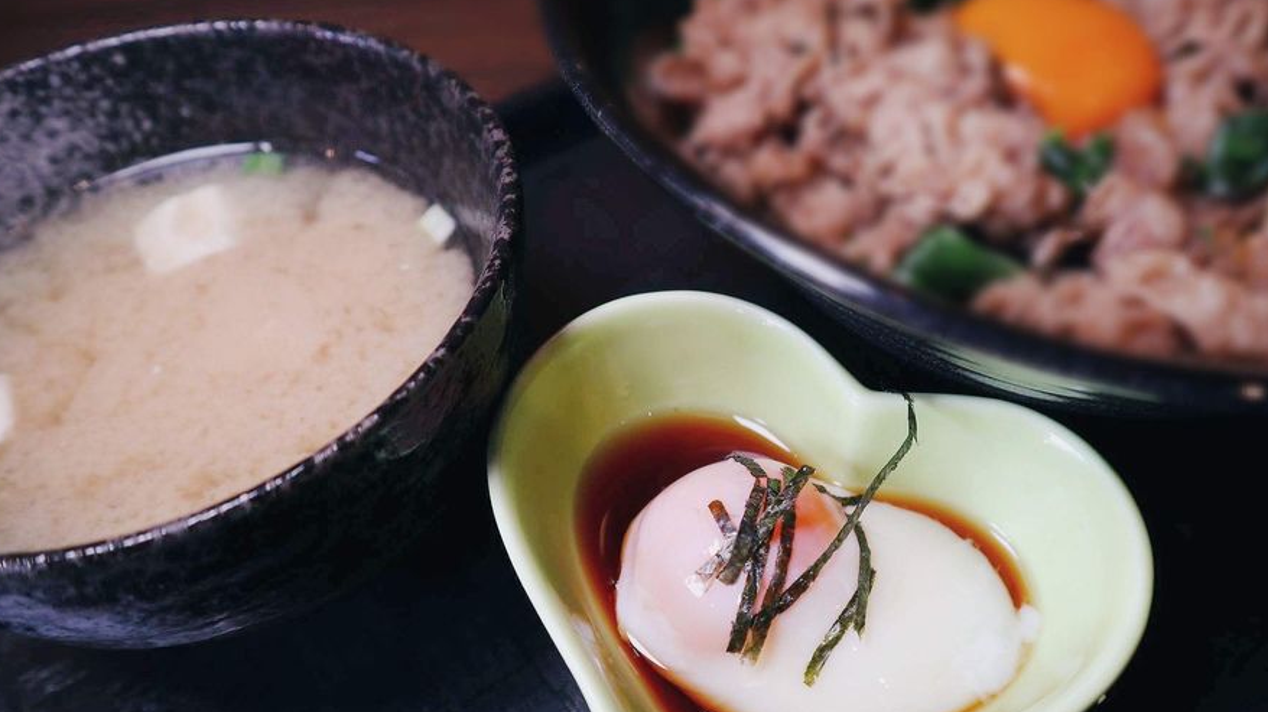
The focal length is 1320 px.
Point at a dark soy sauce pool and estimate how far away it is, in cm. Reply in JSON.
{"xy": [654, 472], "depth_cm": 21.1}
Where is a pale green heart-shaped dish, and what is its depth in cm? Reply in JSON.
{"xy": [848, 445], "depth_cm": 20.5}
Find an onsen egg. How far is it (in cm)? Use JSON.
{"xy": [871, 670], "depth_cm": 18.5}
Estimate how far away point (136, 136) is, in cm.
21.7
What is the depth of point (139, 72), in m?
0.208
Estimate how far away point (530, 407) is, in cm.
19.5
